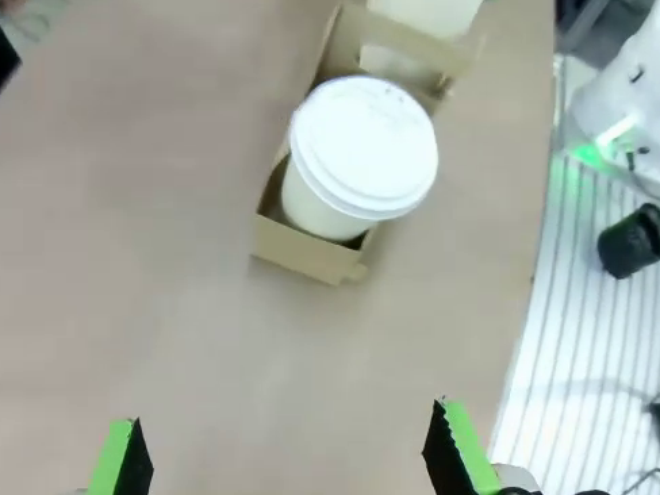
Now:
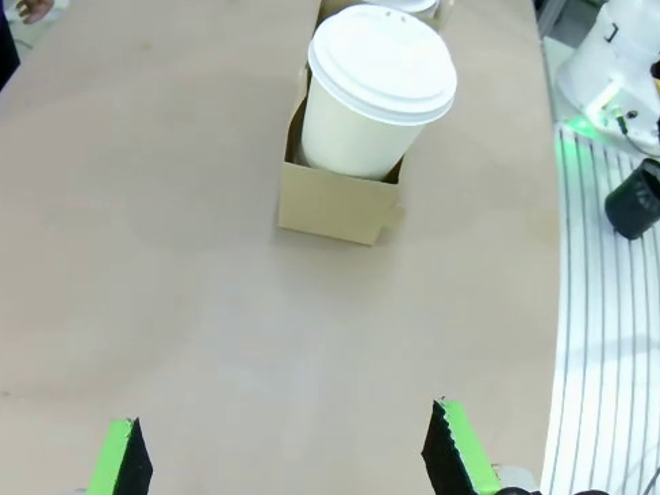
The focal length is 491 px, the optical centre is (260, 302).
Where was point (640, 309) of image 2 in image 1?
[615, 350]
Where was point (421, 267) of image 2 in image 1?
[385, 307]
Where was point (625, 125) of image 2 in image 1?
[634, 161]
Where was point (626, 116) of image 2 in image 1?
[637, 152]
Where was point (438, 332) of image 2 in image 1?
[391, 371]
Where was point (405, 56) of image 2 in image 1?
[374, 136]
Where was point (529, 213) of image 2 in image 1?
[504, 260]
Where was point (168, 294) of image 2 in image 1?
[149, 311]
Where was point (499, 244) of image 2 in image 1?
[467, 290]
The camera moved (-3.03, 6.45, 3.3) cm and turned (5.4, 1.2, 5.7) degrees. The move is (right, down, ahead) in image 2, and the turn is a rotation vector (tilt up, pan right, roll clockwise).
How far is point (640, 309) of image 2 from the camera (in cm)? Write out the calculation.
Match in image 1: (615, 350)
Lens distortion: too large to triangulate
Estimated depth: about 54.5 cm
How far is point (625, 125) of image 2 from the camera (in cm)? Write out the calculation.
Match in image 1: (634, 161)
Lens distortion: too large to triangulate
Estimated depth: about 64.0 cm
